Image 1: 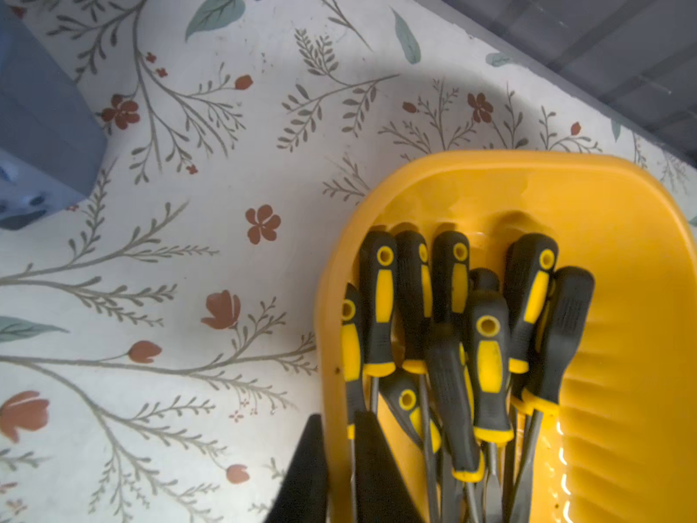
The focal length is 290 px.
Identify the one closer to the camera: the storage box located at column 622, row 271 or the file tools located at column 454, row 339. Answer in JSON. {"answer": "file tools"}
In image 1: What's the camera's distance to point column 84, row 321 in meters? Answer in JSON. {"answer_m": 0.108}
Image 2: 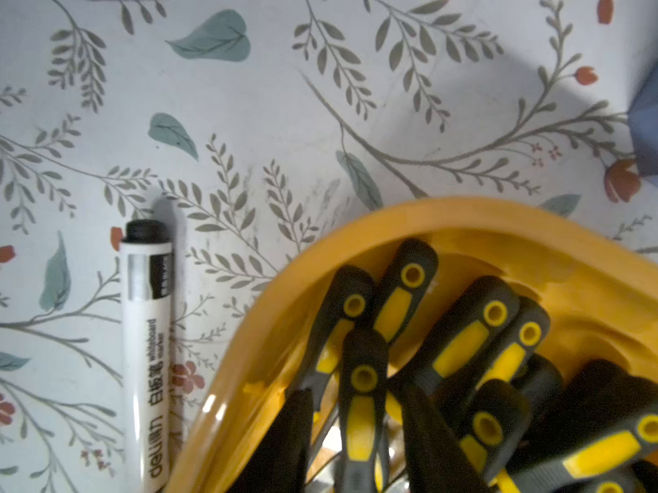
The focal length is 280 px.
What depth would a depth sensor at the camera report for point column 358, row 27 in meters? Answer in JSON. {"answer_m": 0.108}
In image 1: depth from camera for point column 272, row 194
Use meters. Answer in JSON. {"answer_m": 0.136}
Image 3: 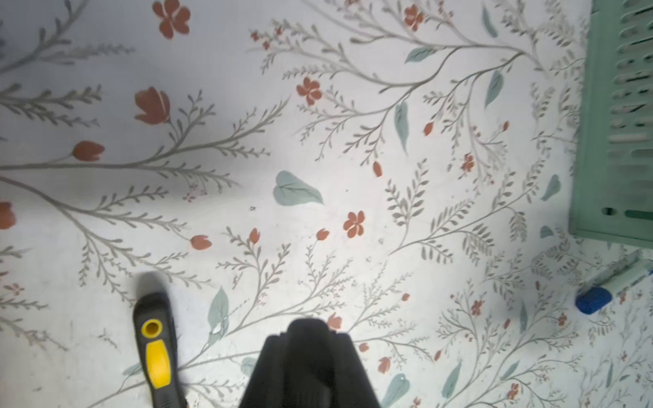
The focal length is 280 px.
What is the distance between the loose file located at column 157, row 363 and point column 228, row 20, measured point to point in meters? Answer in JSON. {"answer_m": 0.155}
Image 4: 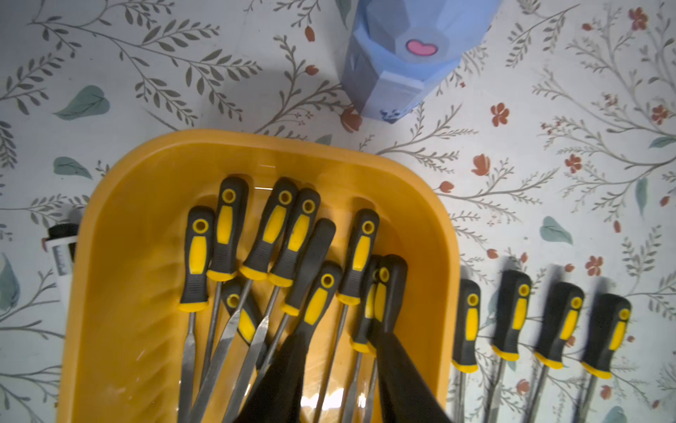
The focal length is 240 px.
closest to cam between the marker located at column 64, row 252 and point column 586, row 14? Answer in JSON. {"answer": "marker located at column 64, row 252"}
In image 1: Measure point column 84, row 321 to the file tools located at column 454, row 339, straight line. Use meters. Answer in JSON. {"answer_m": 0.145}
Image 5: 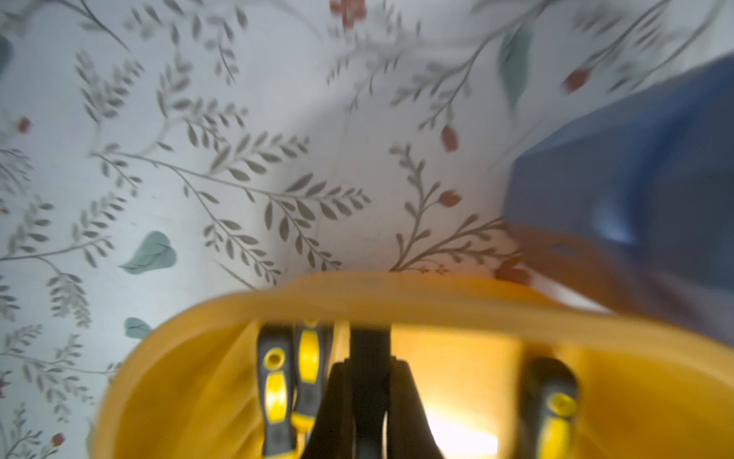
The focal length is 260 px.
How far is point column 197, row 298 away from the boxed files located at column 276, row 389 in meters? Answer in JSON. {"answer_m": 0.061}
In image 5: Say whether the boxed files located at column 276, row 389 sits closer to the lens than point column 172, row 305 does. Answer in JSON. {"answer": true}
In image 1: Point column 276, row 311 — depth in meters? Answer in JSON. {"answer_m": 0.132}
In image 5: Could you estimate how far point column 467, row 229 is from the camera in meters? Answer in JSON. {"answer_m": 0.110}
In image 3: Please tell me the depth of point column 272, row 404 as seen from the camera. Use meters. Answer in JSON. {"answer_m": 0.059}
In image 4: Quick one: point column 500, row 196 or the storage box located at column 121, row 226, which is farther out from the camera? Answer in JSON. {"answer": "point column 500, row 196"}
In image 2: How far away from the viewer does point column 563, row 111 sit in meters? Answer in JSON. {"answer_m": 0.102}
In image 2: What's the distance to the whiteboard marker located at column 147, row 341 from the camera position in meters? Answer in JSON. {"answer_m": 0.114}
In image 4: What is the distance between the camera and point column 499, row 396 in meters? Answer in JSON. {"answer_m": 0.180}
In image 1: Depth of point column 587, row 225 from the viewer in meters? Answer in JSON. {"answer_m": 0.140}
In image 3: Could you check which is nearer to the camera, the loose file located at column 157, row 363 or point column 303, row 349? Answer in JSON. {"answer": "point column 303, row 349"}
